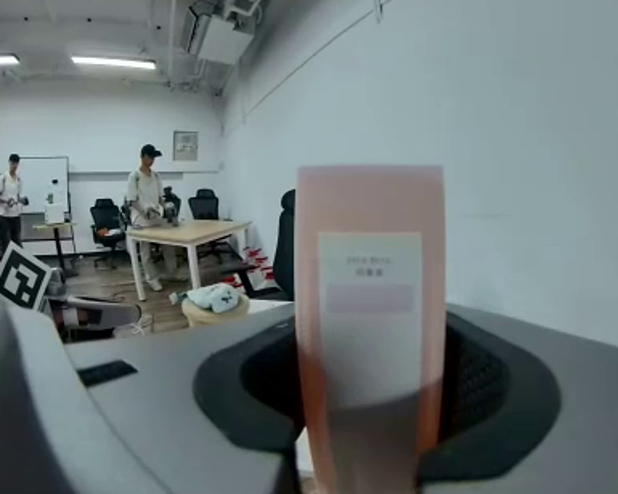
Question: Estimate depth: the folder seen at (x=369, y=305).
Answer: It's 8 centimeters away.

Question: Estimate depth: point (x=447, y=137).
Answer: It's 73 centimeters away.

Question: Estimate depth: point (x=268, y=153).
Answer: It's 237 centimeters away.

Question: Estimate depth: point (x=302, y=125).
Answer: It's 170 centimeters away.

